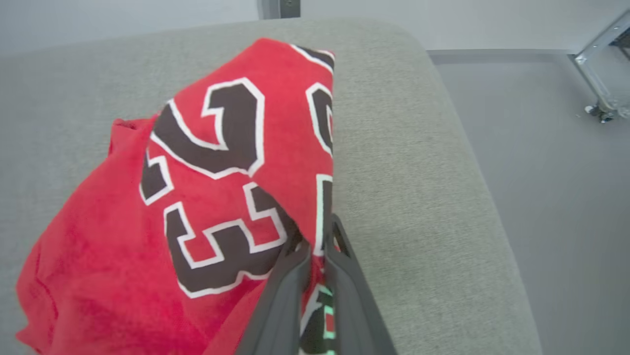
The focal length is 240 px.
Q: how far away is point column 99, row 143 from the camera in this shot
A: approximately 22.2 cm
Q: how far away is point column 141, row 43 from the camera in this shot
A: approximately 29.1 cm
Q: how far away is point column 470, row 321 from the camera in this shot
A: approximately 19.1 cm
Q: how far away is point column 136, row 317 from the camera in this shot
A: approximately 15.1 cm
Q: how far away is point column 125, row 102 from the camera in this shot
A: approximately 24.4 cm
